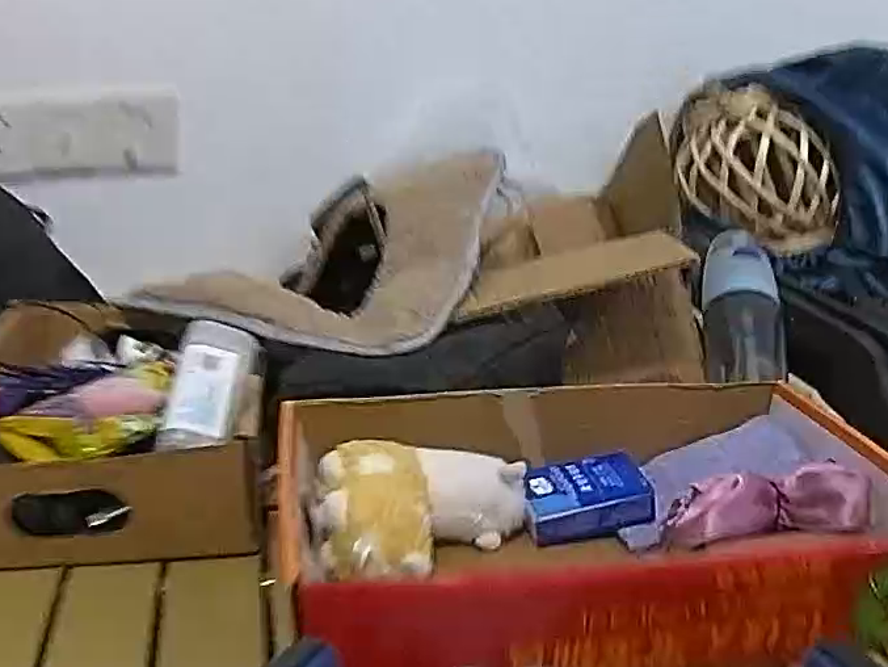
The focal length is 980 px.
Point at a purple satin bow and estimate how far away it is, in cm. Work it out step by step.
Position in the image: (820, 495)
Edges: (668, 513), (871, 491)
Size in pixels = sqrt((871 - 668)^2 + (513 - 491)^2) = 204 px
True size: about 11.6 cm
Distance from the camera = focal length * true size / size in pixels = 980 * 11.6 / 204 = 55.7 cm
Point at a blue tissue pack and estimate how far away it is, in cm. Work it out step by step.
Position in the image: (594, 495)
Edges: (528, 510), (650, 484)
Size in pixels = sqrt((650 - 528)^2 + (510 - 484)^2) = 125 px
True size: about 7.3 cm
Distance from the camera = focal length * true size / size in pixels = 980 * 7.3 / 125 = 57.2 cm
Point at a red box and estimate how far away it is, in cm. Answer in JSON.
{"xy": [609, 613], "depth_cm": 41.5}
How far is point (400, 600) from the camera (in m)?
0.386
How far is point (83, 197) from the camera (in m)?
0.990
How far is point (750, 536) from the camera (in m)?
0.527
